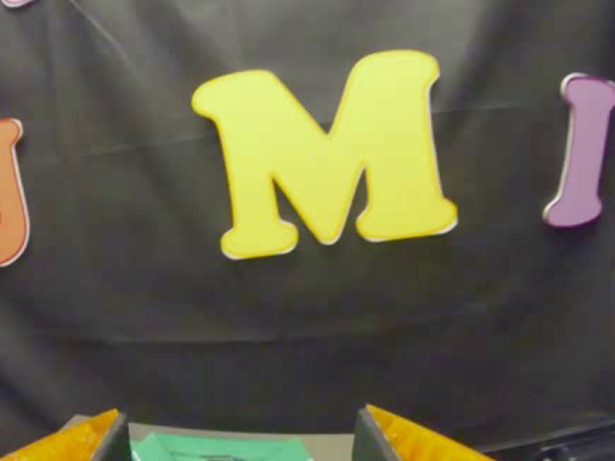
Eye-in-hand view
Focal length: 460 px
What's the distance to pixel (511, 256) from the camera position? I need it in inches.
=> 28.3 in.
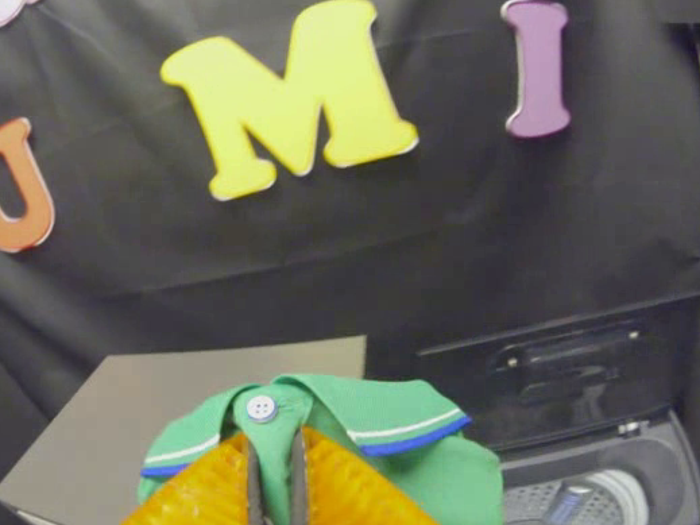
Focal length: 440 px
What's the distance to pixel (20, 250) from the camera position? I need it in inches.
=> 29.7 in.
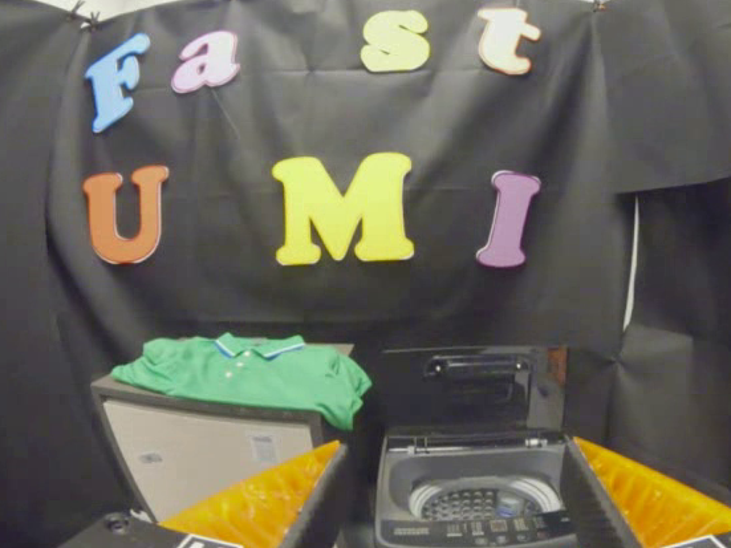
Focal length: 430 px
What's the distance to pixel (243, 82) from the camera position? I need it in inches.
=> 42.3 in.
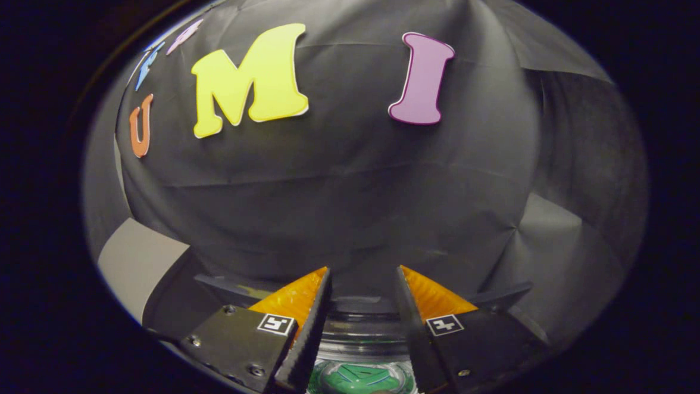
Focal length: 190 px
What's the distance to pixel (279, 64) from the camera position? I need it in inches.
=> 12.2 in.
